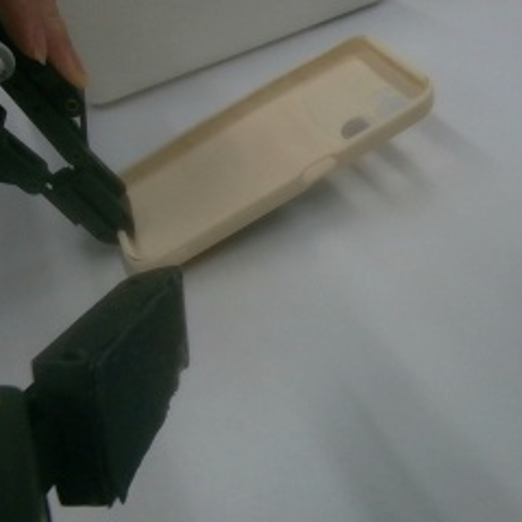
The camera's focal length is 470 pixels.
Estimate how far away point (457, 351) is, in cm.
19.2
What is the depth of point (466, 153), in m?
0.266
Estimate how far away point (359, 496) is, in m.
0.162
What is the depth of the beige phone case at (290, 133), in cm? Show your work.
Actual size ≈ 17.4 cm
Edges: (119, 236), (405, 65)
Apparent size = √((405 − 119)² + (236 − 65)²) = 333 px
Depth = focal length × actual size ÷ apparent size = 470 × 17.4 ÷ 333 = 24.6 cm
